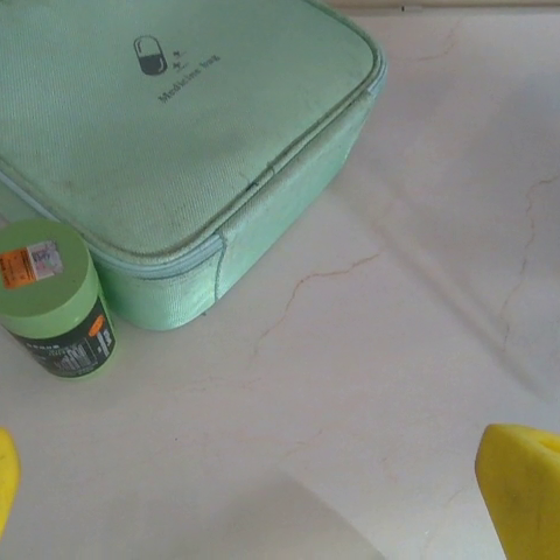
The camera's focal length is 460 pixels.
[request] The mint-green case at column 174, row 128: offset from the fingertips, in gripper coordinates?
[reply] 1.6 inches to the left, then 1.4 inches up, then 8.0 inches forward
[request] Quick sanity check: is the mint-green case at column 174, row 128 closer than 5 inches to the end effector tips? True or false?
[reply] false
